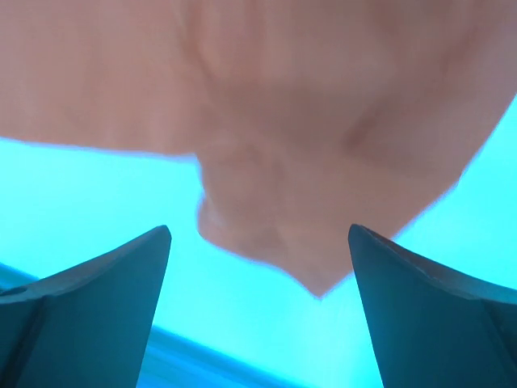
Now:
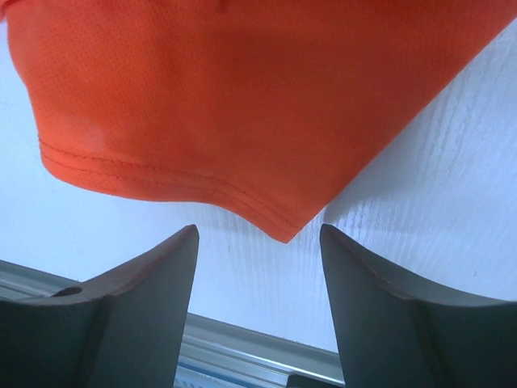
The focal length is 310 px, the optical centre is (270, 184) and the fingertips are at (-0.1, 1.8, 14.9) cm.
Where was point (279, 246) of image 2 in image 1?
[310, 296]
